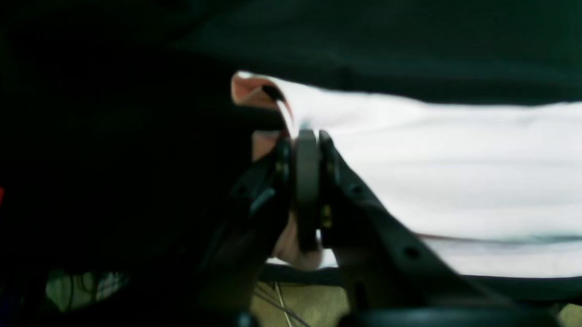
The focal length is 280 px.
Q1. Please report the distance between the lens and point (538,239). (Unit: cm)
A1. 20.1cm

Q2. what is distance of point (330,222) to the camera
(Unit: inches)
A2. 3.9in

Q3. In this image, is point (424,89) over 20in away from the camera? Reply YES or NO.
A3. NO

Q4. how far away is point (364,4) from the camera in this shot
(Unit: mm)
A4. 243mm

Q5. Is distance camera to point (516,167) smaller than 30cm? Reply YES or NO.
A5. YES

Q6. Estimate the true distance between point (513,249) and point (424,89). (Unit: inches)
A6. 5.7in

